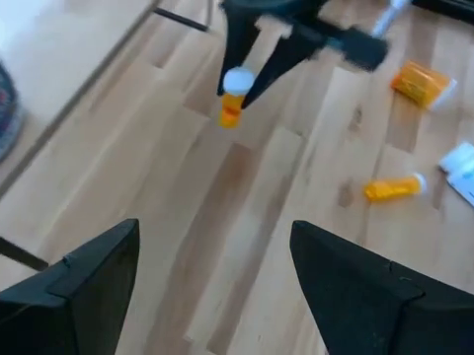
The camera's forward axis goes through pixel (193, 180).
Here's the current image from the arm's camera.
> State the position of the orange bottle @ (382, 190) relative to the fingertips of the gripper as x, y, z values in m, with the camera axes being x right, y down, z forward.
(0.215, -0.006, 0.267)
